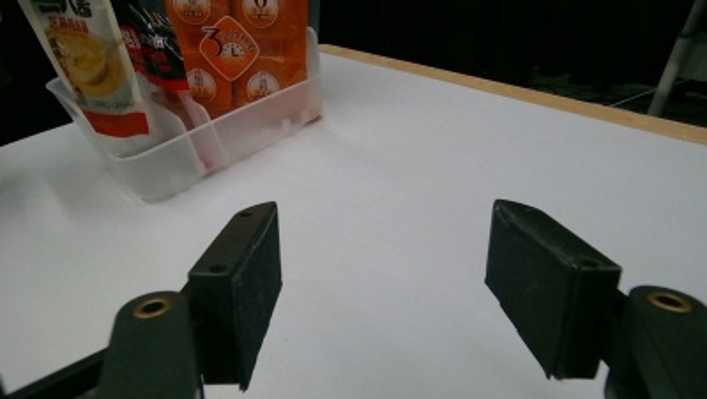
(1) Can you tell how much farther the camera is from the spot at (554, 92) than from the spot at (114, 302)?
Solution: 1644 millimeters
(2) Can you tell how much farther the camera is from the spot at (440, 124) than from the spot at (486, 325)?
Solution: 188 millimeters
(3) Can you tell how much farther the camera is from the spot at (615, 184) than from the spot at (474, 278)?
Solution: 55 millimeters
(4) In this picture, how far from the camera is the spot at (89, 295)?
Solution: 262 millimeters
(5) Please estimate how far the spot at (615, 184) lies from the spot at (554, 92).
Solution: 1864 millimeters
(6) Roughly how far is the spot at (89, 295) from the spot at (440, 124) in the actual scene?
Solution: 337 millimeters
